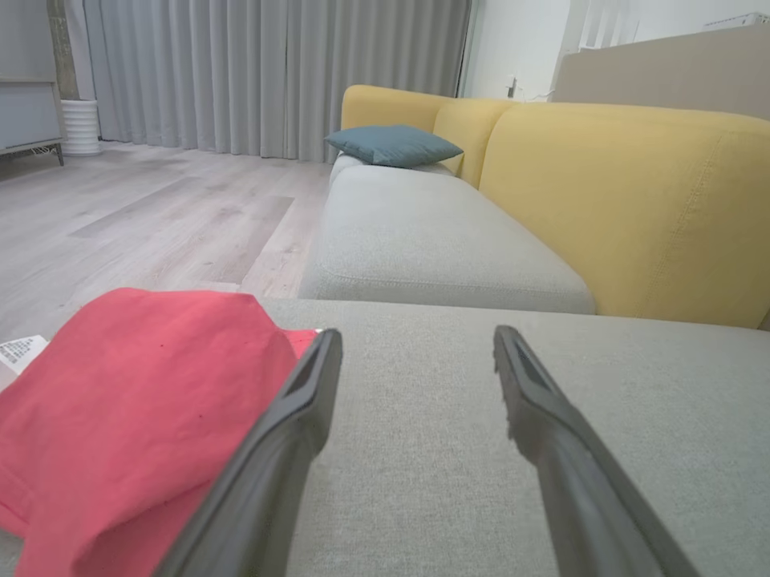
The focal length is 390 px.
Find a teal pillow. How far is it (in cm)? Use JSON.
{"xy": [391, 144], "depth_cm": 169.2}
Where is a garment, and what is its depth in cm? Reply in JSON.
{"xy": [111, 401], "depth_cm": 19.4}
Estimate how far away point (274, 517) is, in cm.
6.2
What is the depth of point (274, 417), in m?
0.077
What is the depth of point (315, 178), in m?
2.995
